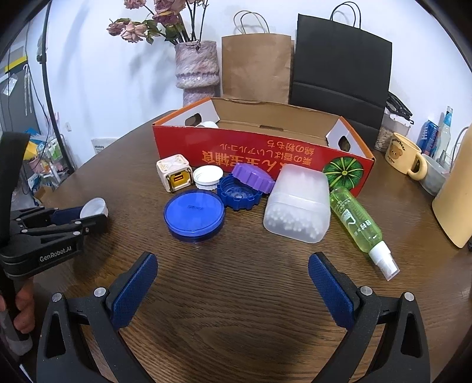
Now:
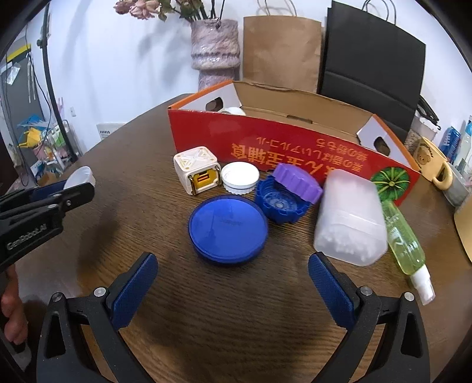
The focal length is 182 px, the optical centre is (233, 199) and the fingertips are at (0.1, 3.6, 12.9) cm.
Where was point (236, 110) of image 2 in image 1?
[210, 124]
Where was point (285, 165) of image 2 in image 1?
[241, 164]
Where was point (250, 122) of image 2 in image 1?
[218, 133]
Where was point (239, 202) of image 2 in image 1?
[204, 194]
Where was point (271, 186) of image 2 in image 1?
[232, 182]
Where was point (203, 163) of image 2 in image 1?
[177, 166]
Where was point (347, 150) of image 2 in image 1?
[294, 147]
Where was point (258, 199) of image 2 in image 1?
[218, 191]
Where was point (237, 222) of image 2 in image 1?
[200, 207]
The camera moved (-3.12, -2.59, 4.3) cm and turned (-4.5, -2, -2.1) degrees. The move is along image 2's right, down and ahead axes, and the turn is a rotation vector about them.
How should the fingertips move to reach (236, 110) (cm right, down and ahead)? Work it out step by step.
In image 1: (210, 124)
Lens distortion: too large to triangulate
Estimated depth ≈ 25.7 cm
Right of the camera ≈ 0.5 cm
Down from the camera ≈ -13.8 cm
Offset = (right, down, depth) - fingertips = (0.5, -13.8, 25.7) - (0.1, 3.6, 12.9) = (0.4, -17.4, 12.8) cm
Is that point where the fingertips would close? no
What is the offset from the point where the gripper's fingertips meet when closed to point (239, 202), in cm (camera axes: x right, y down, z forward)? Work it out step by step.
In image 1: (204, 194)
Lens distortion: small
Without the rotation = (204, 194) rotated by (4.5, 2, 2.1) degrees = (211, 179)
Disparity in x = 211 - 239 = -28 px
Pixels from centre = 211 - 233 = -22 px
Depth = (focal length × move right - pixels from centre × move ahead) / disparity = (182 × (-3.12) - (-22) × 4.3) / (-28) = (-567.84 - (-94.6)) / (-28) = -473.24 / (-28) = 16.9 cm
Right of the camera = (x - centre x) × depth / focal length = (239 - 233) × 16.9 / 182 = 0.6 cm
Down from the camera = (y - centre y) × depth / focal length = (202 - 199) × 16.9 / 182 = 0.3 cm
Offset = (right, down, depth) - fingertips = (0.6, 0.3, 16.9) - (0.1, 3.6, 12.9) = (0.5, -3.3, 4.0) cm
Is that point where the fingertips would close? no
